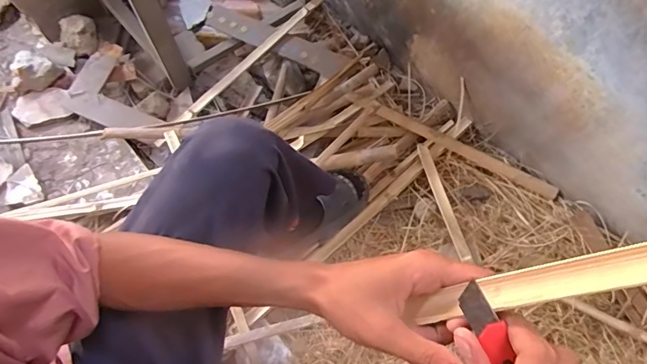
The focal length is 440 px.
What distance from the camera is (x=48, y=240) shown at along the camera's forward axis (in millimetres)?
400

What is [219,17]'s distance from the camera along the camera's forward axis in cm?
112.7

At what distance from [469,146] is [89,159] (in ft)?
2.926

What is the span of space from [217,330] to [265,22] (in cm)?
84.4

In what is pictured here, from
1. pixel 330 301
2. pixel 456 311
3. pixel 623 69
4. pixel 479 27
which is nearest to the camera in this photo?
pixel 456 311

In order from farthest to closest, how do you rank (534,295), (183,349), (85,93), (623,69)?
(85,93) → (623,69) → (183,349) → (534,295)

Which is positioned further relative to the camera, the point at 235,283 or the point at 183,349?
the point at 183,349

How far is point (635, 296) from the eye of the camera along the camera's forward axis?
85.8 cm

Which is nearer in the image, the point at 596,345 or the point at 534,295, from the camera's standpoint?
the point at 534,295

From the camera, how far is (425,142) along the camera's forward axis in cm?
104.2

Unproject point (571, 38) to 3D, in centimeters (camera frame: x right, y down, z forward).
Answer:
(40.0, -23.2, 71.5)

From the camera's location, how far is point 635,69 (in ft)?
2.177

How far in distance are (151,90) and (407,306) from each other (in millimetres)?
963

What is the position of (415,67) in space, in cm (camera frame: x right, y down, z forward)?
(22.4, -28.1, 108.2)

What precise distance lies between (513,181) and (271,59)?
66.2 cm

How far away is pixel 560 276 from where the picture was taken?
0.869 feet

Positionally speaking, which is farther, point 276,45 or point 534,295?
point 276,45

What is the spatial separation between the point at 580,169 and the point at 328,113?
1.792 ft

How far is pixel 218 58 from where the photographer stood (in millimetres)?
1131

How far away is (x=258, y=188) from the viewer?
477 millimetres

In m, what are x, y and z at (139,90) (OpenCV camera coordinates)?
(-0.456, -0.225, 1.094)

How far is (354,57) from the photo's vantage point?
111.0 centimetres

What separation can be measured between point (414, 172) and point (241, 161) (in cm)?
63.9
